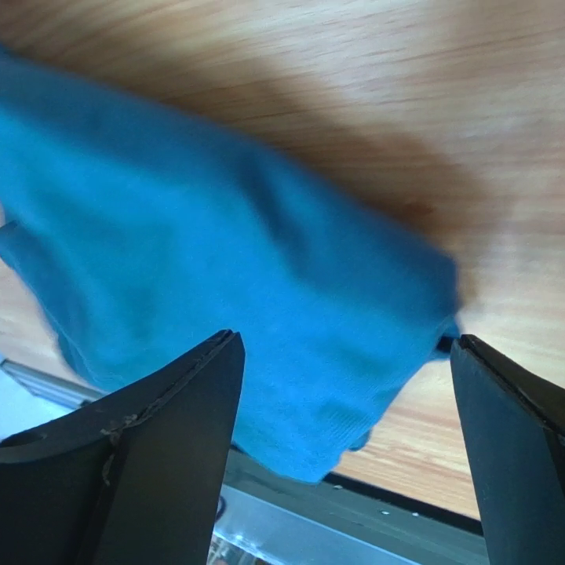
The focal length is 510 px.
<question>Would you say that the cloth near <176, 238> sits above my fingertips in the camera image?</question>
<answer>Yes.</answer>
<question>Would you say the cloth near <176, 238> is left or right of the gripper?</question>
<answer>Left.</answer>
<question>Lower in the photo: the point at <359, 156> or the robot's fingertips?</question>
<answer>The robot's fingertips.</answer>
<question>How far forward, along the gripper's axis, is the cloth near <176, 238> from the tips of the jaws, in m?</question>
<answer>0.050 m.</answer>
